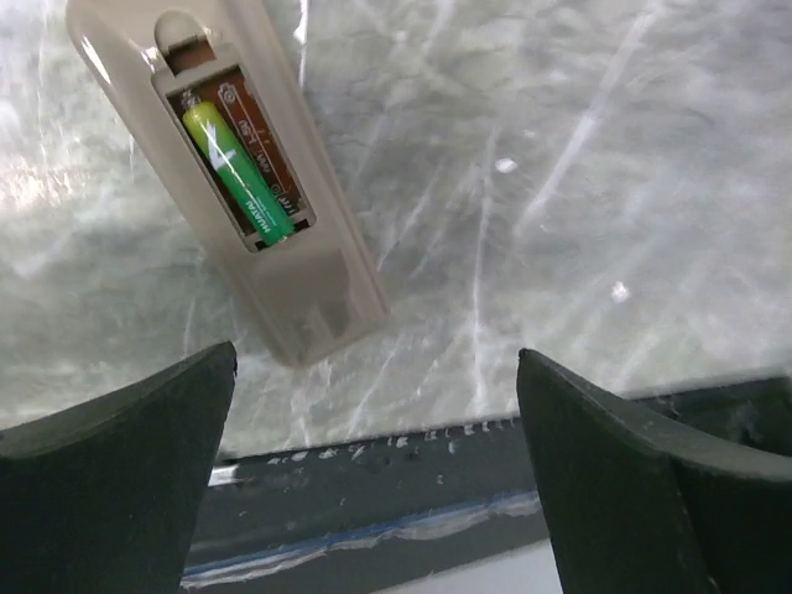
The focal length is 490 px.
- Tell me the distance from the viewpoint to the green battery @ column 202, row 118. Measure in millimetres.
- 133 millimetres.
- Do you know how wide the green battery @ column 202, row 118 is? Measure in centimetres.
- That'd be about 1.0 centimetres.
